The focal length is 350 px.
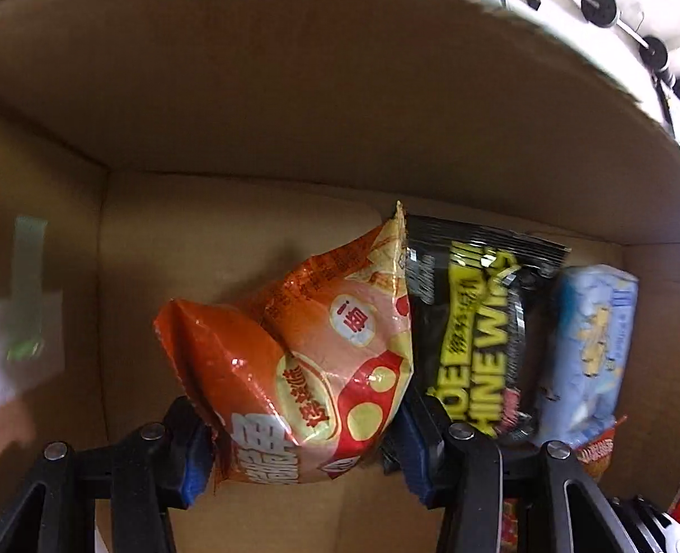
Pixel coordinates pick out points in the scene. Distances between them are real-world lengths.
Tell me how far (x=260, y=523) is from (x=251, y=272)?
0.12 m

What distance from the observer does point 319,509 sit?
133 millimetres

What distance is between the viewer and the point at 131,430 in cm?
11.3

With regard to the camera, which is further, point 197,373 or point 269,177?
point 269,177

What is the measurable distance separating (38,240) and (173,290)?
5.3 centimetres

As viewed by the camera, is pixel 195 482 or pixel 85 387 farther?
pixel 85 387

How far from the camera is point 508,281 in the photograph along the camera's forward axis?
122 mm

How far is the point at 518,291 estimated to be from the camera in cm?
12.2

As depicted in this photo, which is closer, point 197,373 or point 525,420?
point 197,373

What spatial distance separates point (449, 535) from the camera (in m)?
0.05

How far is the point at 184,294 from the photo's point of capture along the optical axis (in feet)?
0.37

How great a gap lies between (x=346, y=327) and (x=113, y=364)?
3.93 inches

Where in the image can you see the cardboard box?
(245, 79)

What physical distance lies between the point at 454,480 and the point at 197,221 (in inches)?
4.48

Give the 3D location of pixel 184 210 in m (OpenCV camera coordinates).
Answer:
(-0.056, -0.024, 0.112)

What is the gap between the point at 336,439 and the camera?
0.07 m

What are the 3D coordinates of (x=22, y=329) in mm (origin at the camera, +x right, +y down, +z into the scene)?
(-88, 16, 62)

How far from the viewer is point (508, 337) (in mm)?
122
